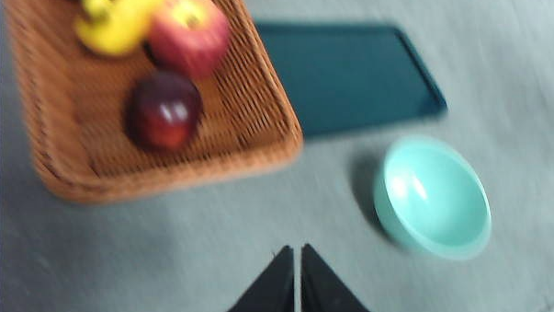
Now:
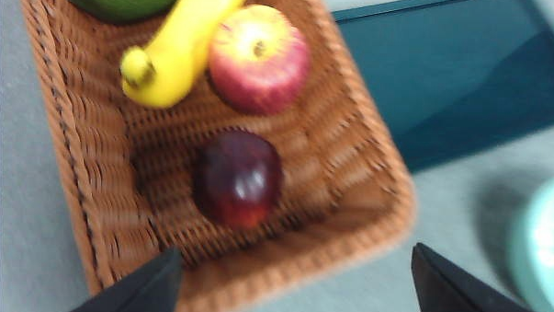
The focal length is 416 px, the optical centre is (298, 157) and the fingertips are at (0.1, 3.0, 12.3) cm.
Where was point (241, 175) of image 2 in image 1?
[170, 102]
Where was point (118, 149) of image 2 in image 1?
[64, 86]
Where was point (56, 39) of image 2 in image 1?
out of view
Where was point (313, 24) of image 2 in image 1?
[236, 16]
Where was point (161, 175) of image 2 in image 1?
[98, 114]
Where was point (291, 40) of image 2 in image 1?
[217, 18]
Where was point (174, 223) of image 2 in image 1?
[105, 149]
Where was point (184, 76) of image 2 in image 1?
[128, 34]
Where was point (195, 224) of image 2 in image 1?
[123, 151]
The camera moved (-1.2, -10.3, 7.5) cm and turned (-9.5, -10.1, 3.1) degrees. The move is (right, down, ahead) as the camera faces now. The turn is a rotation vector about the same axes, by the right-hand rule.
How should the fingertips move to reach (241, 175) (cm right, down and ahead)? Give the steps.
In image 1: (170, 102)
Lens distortion: small
With the camera's turn undone = (170, 102) rotated by (9.5, 10.1, -3.1) degrees = (239, 38)
Parallax in y = 38 - 175 = -137 px
Pixels from centre = 38 - 157 = -119 px
Depth = (focal length * move down - pixels from centre * move ahead) / parallax = (416 * (-10.3) - (-119) * 7.5) / (-137) = (-4284.8 - (-892.5)) / (-137) = -3392.3 / (-137) = 24.8 cm
Right of the camera = (x - centre x) * depth / focal length = (241 - 298) * 24.8 / 416 = -3.4 cm
Down from the camera = (y - centre y) * depth / focal length = (175 - 157) * 24.8 / 416 = 1.1 cm
Offset = (right, down, depth) - fingertips = (-3.4, 1.1, 24.8) - (0.1, 3.0, 12.3) = (-3.5, -1.9, 12.5) cm
Between the fingers? no
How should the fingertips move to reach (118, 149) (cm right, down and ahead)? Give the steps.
In image 1: (64, 86)
Lens distortion: small
With the camera's turn undone = (64, 86) rotated by (9.5, 10.1, -3.1) degrees = (141, 32)
Parallax in y = 32 - 149 = -117 px
Pixels from centre = 32 - 157 = -125 px
Depth = (focal length * move down - pixels from centre * move ahead) / parallax = (416 * (-10.3) - (-125) * 7.5) / (-117) = (-4284.8 - (-937.5)) / (-117) = -3347.3 / (-117) = 28.6 cm
Right of the camera = (x - centre x) * depth / focal length = (118 - 298) * 28.6 / 416 = -12.4 cm
Down from the camera = (y - centre y) * depth / focal length = (149 - 157) * 28.6 / 416 = -0.6 cm
Offset = (right, down, depth) - fingertips = (-12.4, -0.6, 28.6) - (0.1, 3.0, 12.3) = (-12.5, -3.6, 16.3) cm
Between the fingers? no
